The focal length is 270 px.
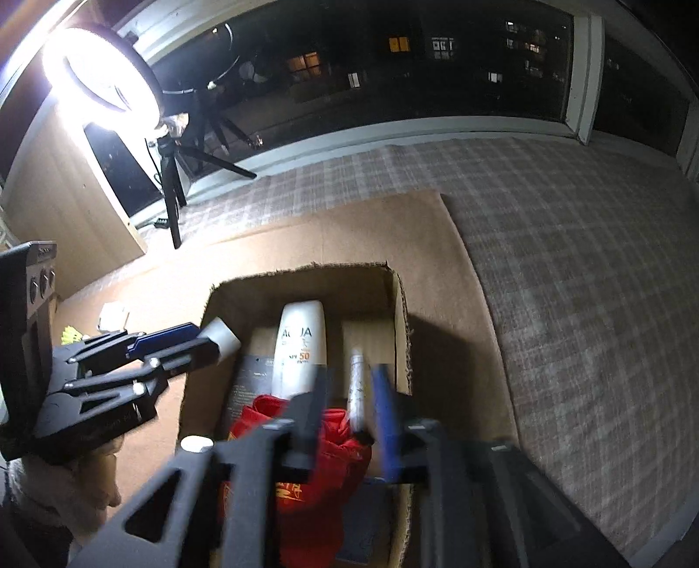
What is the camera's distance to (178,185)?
1.416 feet

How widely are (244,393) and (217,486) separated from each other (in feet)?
0.597

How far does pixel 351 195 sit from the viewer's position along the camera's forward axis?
1.237 feet

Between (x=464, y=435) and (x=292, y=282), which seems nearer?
(x=464, y=435)

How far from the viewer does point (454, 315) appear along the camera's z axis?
9.74 inches

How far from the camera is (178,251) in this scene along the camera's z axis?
418 millimetres

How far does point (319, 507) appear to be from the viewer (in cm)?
12.4

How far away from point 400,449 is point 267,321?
0.760 feet

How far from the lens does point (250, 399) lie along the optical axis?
9.17 inches

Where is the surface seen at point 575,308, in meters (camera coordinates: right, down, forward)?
(0.246, 0.006, 0.221)

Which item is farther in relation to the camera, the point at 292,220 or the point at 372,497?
the point at 292,220

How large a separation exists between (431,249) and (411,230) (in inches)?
1.52

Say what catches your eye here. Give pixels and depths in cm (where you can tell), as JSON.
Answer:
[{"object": "red bag", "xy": [318, 473]}, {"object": "patterned white tube", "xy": [359, 393], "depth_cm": 16.0}, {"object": "tripod", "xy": [171, 174], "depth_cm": 35.4}, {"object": "yellow shuttlecock", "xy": [70, 334]}, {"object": "open cardboard box", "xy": [400, 301], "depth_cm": 19.7}, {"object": "white AQUA bottle", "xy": [302, 345], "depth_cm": 22.4}]

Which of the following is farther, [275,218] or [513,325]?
[275,218]

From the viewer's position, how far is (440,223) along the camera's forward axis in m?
0.308

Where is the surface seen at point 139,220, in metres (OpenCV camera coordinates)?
(-0.560, -0.219, 0.528)

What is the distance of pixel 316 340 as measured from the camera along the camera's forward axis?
0.746ft

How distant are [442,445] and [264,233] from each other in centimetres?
36.4
